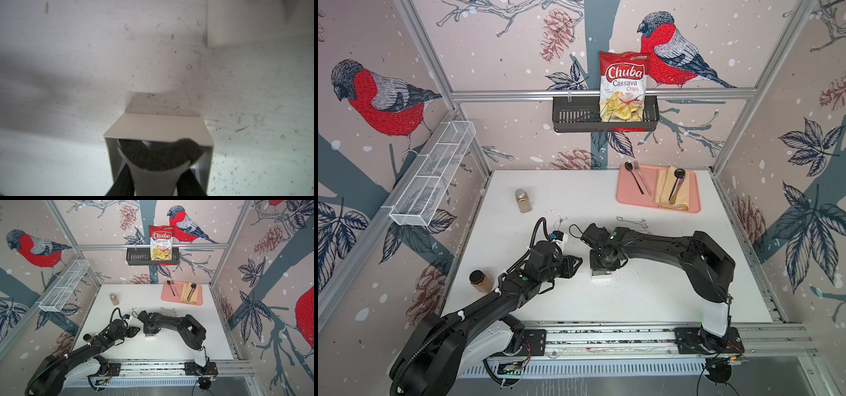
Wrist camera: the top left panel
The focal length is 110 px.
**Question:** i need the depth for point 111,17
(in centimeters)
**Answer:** 8.3 cm, roughly.

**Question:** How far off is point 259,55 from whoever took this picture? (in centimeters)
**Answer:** Point 259,55 sits about 7.7 cm away.

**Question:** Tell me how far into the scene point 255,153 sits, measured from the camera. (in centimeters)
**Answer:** Roughly 9.8 cm.

